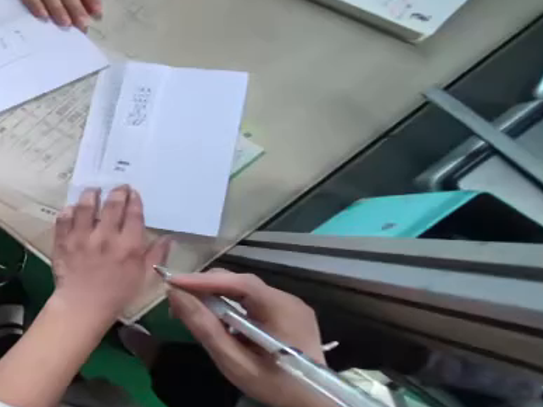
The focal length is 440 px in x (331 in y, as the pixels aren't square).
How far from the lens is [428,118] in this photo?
565 millimetres

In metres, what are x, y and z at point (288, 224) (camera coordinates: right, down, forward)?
(0.015, 0.026, 0.509)

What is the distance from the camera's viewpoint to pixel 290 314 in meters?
0.312

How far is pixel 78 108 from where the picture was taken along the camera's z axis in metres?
0.424

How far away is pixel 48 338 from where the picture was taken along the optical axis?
322 millimetres

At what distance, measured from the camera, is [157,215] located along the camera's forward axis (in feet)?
1.442

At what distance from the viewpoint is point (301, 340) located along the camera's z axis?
1.023 feet

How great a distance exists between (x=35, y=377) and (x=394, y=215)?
0.320 m

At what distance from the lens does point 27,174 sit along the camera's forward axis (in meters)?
0.396

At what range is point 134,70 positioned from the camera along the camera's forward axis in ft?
1.461

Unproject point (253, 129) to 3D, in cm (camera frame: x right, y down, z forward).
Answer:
(-1.1, -9.5, 50.2)

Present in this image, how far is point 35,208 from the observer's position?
39.5cm

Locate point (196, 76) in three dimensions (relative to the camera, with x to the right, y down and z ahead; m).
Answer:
(-0.057, -0.161, 0.466)
